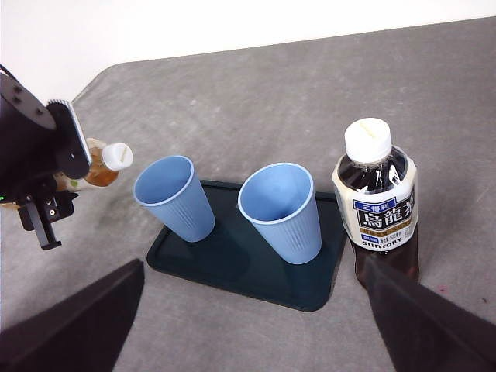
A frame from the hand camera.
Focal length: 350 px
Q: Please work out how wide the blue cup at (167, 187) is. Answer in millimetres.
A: 71mm
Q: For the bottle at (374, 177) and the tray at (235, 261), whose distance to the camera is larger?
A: The tray
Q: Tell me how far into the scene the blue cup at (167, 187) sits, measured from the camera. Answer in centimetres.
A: 47.8cm
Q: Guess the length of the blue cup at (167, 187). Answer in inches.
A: 4.7in
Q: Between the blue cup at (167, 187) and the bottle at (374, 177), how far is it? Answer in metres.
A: 0.306m
